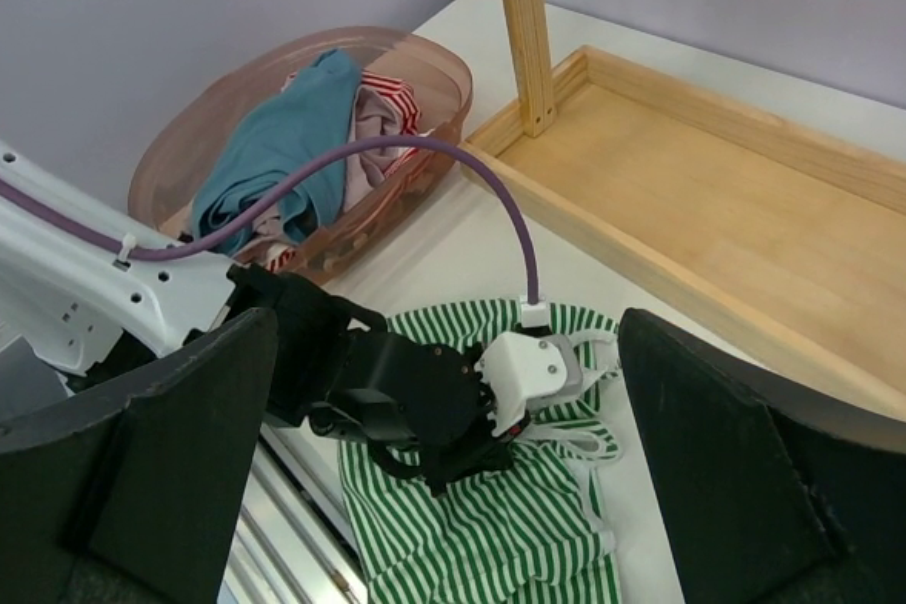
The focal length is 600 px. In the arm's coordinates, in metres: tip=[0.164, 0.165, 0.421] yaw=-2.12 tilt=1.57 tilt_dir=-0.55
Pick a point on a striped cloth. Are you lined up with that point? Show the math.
Striped cloth: pixel (517, 535)
Going straight down, the gripper lands at: (579, 603)
Offset right in the picture ≈ -0.040 m
Offset up in the picture ≈ 0.042 m
Picture right, in the arm's axes = (cos(yaw), sin(yaw)) = (cos(-2.12), sin(-2.12)) = (-0.522, -0.853)
Picture up, in the arm's axes = (-sin(yaw), cos(yaw)) = (0.853, -0.522)
Move = offset right × picture right + offset up × picture up = -0.040 × (-0.522, -0.853) + 0.042 × (0.853, -0.522) = (0.057, 0.012) m
New position = tip + move = (0.164, 0.165) + (0.057, 0.012) = (0.221, 0.177) m
Distance to move = √(0.057² + 0.012²) = 0.058 m
Lined up (within 0.02 m)? 0.058 ≥ 0.02, so no
